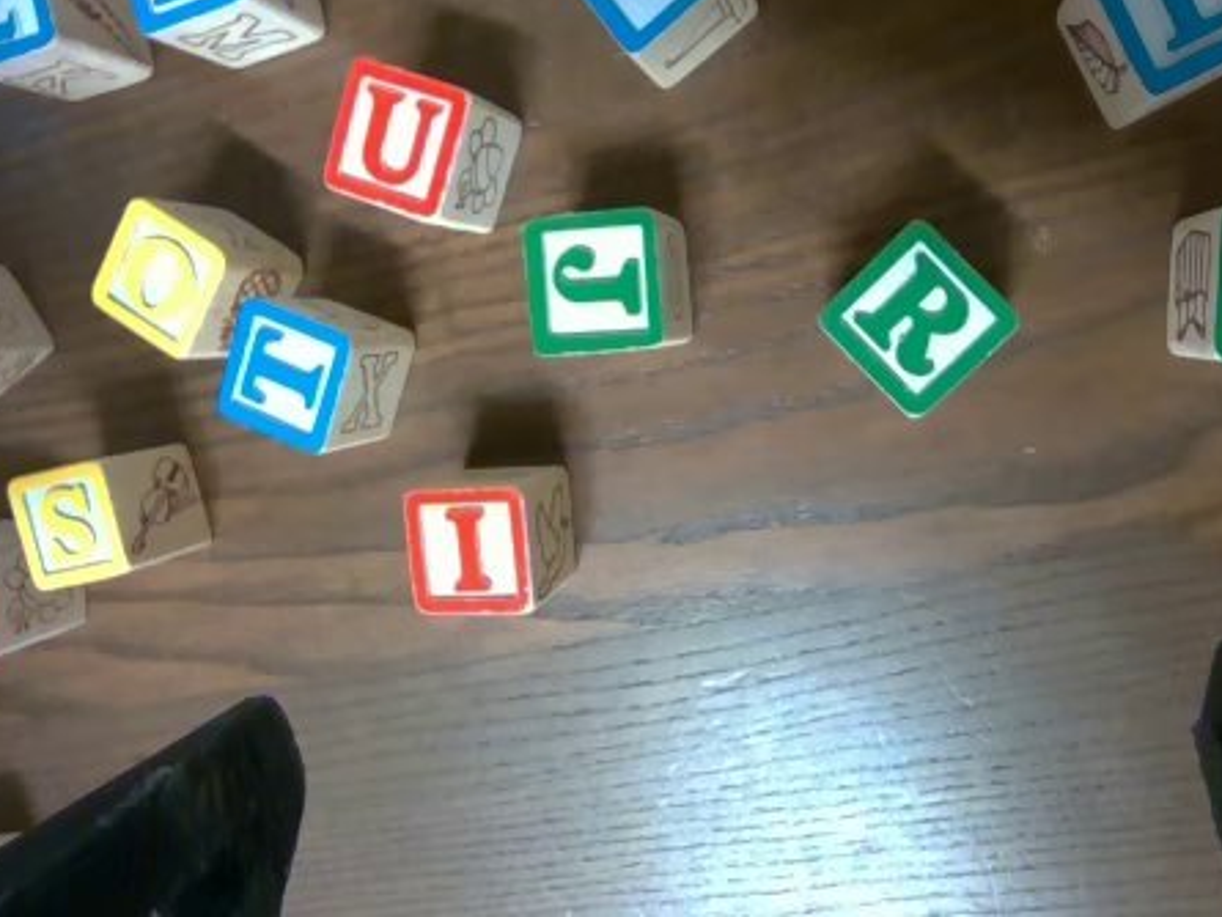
(1) Counting the yellow-topped cube at (193,259) and the wooden cube at (492,523), how many lie further right in the image than the wooden cube at (492,523): none or one?
Solution: none
(2) In image pixels, stepping by dx = x of the block at (921,322) minus x of the yellow-topped cube at (193,259) moves you which way, right or left?
Solution: right
(3) Imagine looking back at the camera from the far side of the scene. Would the block at (921,322) be on your right or left compared to the wooden cube at (492,523)?
Solution: left
(4) If the image is revealed gradually from the bottom up, which of the wooden cube at (492,523) or the block at (921,322) appears last?
Solution: the block
